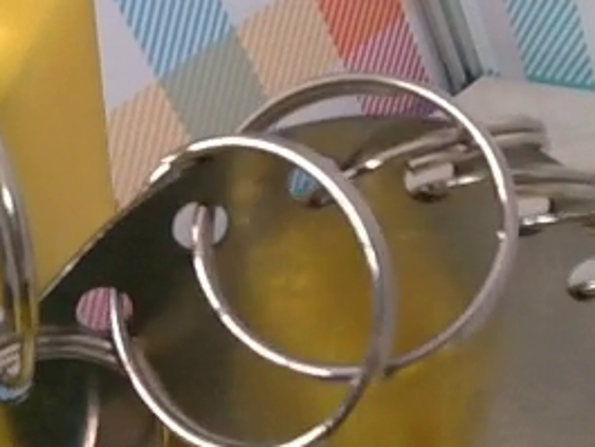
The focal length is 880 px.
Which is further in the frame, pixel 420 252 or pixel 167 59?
pixel 167 59

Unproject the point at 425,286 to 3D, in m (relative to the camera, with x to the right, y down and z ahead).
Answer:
(0.016, 0.008, 0.113)

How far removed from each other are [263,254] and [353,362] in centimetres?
1.8

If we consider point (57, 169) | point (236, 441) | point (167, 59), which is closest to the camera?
point (57, 169)

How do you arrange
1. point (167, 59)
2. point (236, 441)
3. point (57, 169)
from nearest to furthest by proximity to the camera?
point (57, 169) < point (236, 441) < point (167, 59)

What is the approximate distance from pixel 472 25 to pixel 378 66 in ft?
0.33

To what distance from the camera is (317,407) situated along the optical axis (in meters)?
0.11

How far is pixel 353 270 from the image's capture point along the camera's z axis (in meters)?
0.11

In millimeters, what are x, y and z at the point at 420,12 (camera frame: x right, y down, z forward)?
(123, -211, 911)

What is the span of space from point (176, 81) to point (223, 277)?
714 mm

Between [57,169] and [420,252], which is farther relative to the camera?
[420,252]

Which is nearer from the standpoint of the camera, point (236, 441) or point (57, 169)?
point (57, 169)

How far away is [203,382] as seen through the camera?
10.2 cm

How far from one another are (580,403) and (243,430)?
0.05 meters

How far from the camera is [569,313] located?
0.13m

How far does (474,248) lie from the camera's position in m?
0.12

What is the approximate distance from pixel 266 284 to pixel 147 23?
0.70 metres

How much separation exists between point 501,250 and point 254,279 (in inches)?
1.30

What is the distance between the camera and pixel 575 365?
0.13 metres

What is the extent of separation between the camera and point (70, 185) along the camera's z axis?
3.28 inches

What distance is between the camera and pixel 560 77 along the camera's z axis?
84.9 cm

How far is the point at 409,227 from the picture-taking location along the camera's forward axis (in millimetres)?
112

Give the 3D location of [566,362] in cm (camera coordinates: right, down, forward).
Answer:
(3.8, 2.0, 12.8)
